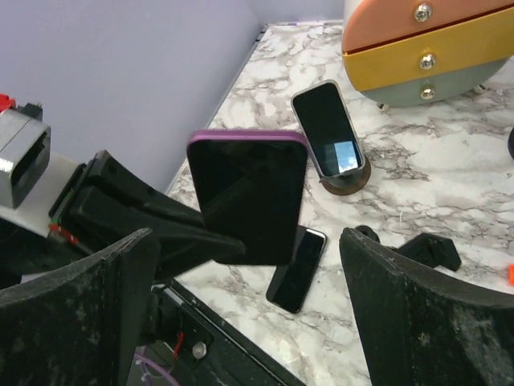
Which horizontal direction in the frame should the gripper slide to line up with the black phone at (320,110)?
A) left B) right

B

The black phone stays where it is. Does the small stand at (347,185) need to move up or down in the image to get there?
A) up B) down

A

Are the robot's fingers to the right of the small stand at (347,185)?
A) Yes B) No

B

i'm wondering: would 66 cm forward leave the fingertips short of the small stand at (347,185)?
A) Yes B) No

B

